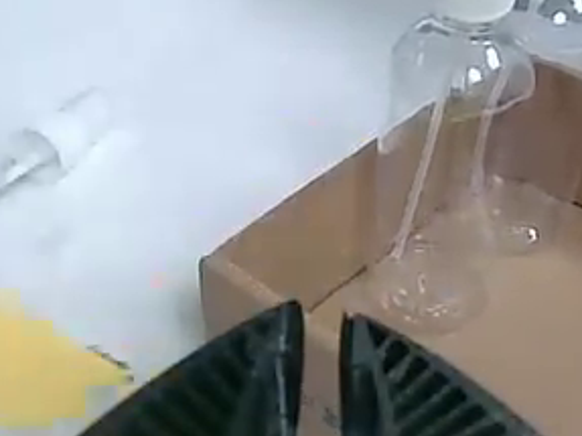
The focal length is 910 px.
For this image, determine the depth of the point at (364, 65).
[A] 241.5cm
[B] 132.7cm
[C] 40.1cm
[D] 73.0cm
[C]
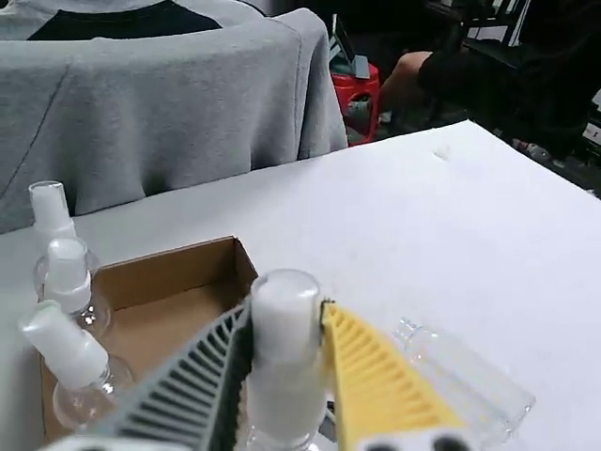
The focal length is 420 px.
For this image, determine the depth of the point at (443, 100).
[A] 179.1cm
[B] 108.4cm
[A]
